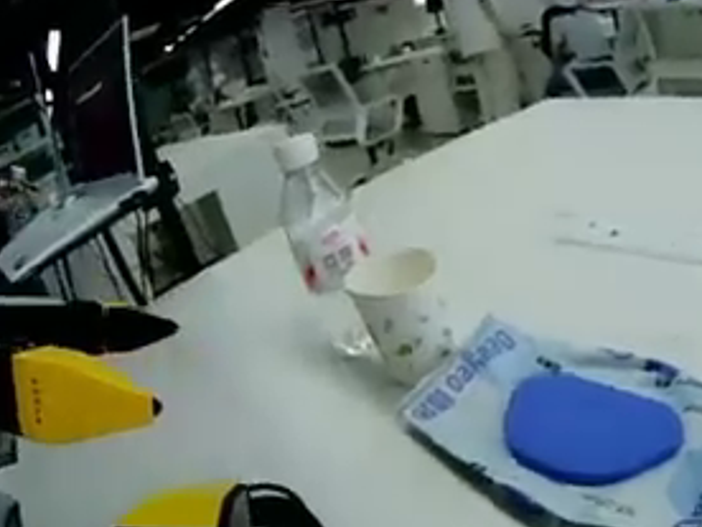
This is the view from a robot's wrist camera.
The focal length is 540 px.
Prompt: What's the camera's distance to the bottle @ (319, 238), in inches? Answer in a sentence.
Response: The camera sees the bottle @ (319, 238) at a depth of 16in.

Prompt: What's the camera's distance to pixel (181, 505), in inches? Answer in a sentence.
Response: The camera sees pixel (181, 505) at a depth of 4in.

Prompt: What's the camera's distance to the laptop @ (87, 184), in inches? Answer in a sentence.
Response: The camera sees the laptop @ (87, 184) at a depth of 36in.

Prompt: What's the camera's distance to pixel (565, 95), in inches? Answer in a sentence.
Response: The camera sees pixel (565, 95) at a depth of 115in.

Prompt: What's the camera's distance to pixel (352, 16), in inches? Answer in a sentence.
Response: The camera sees pixel (352, 16) at a depth of 210in.

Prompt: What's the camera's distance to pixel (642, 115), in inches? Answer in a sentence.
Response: The camera sees pixel (642, 115) at a depth of 32in.

